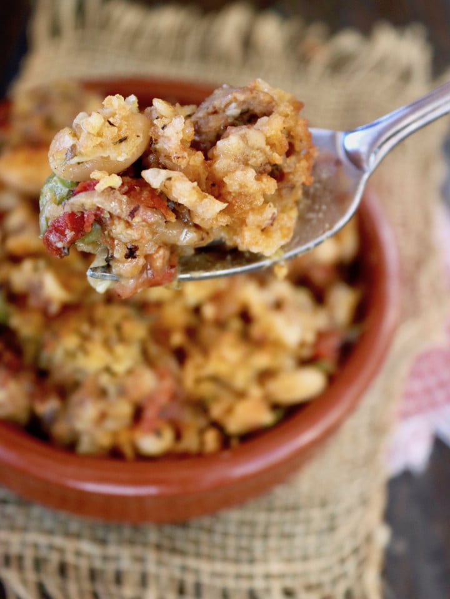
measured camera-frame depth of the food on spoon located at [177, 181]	6.8 inches
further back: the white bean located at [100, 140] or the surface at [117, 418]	the surface at [117, 418]
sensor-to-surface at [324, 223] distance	8.2 inches
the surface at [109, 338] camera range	9.2 inches
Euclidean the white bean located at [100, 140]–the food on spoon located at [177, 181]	0.6 inches
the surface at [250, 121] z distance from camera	7.4 inches
